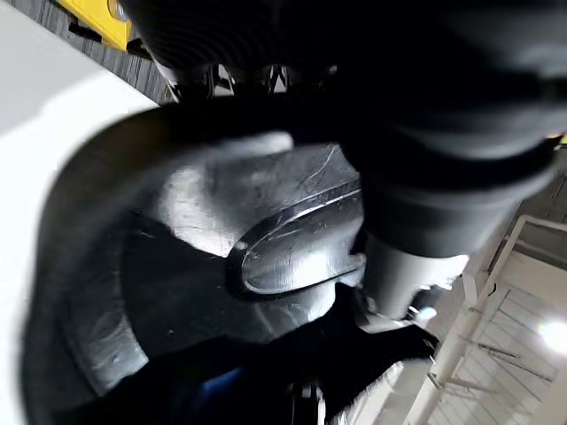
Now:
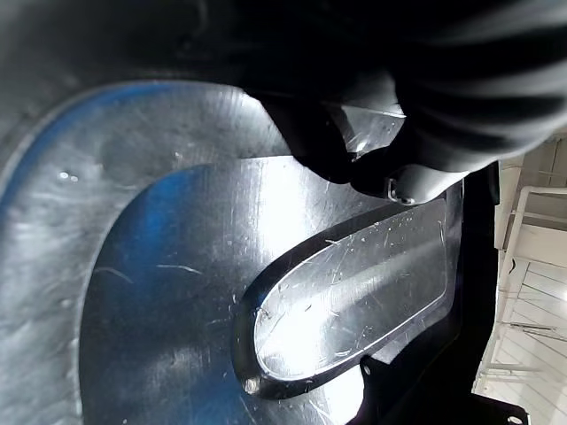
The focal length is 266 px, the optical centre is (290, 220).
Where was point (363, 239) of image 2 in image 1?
hidden
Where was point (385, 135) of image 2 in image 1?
hidden
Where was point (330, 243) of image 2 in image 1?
hidden
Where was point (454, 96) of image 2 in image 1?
on the gripper
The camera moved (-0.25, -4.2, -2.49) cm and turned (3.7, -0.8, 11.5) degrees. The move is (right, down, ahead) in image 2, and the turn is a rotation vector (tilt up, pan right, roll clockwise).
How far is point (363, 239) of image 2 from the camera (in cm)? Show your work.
In image 1: hidden, so can't triangulate
Estimated depth ≈ 14.8 cm
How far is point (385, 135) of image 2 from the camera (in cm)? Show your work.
In image 1: hidden, so can't triangulate
Estimated depth ≈ 13.3 cm
